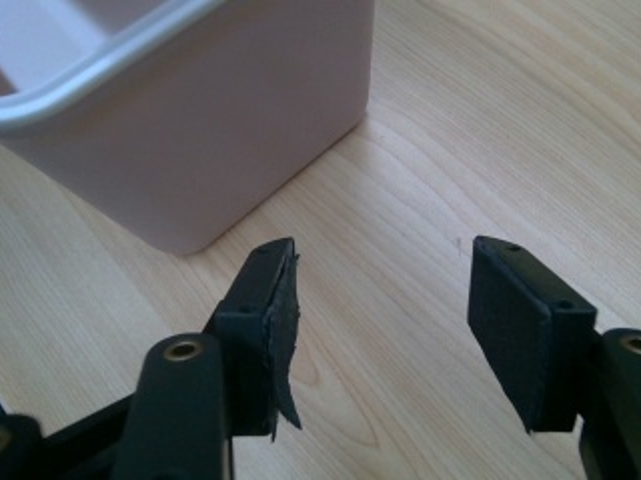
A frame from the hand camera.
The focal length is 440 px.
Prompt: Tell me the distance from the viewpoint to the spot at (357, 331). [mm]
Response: 217 millimeters

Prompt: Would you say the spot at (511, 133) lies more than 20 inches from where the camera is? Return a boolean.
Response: false

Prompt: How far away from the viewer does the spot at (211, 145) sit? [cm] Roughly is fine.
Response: 17 centimeters

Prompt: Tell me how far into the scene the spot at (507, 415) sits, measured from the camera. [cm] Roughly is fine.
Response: 20 centimeters

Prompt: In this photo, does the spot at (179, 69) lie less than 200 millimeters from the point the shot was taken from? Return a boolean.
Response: true

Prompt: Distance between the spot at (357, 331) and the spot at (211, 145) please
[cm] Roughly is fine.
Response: 11 centimeters

